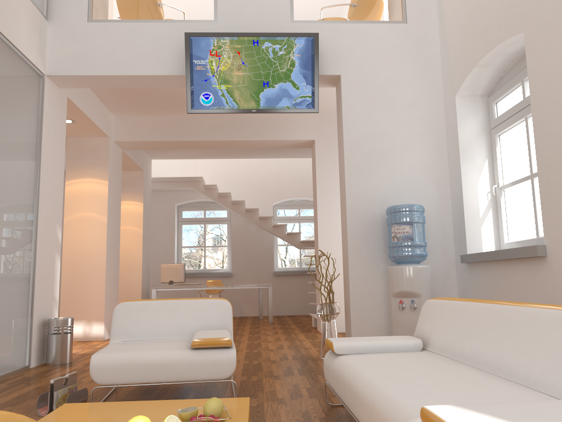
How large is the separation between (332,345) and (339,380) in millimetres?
298

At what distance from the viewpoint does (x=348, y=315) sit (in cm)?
508

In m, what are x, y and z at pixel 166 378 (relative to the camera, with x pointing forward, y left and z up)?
(3.07, 0.73, -1.06)

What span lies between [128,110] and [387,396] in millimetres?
6559

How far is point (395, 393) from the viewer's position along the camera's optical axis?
5.95ft

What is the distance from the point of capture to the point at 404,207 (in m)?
4.68

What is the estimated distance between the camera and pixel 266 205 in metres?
11.5

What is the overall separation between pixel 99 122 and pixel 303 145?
125 inches

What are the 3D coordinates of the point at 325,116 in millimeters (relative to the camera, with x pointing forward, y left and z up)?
(7789, -707, 1506)

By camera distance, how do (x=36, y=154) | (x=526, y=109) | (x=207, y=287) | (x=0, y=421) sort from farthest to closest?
(x=207, y=287) → (x=36, y=154) → (x=526, y=109) → (x=0, y=421)

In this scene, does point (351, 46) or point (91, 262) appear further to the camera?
point (91, 262)

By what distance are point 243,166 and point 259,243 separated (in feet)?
6.21

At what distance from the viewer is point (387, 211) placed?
4819mm

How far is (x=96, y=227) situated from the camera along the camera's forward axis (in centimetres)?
717

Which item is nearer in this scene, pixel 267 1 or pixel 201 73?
pixel 201 73

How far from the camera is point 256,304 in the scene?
1120 cm

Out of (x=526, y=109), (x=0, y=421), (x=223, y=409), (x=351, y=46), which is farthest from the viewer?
(x=351, y=46)

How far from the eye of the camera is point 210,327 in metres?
3.73

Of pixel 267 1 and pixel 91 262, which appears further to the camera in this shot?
pixel 91 262

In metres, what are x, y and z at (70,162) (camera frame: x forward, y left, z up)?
(7.29, 3.15, 0.72)

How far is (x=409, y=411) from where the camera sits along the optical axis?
1597mm

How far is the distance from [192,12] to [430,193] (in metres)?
3.25

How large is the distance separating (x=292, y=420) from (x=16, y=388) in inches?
93.7
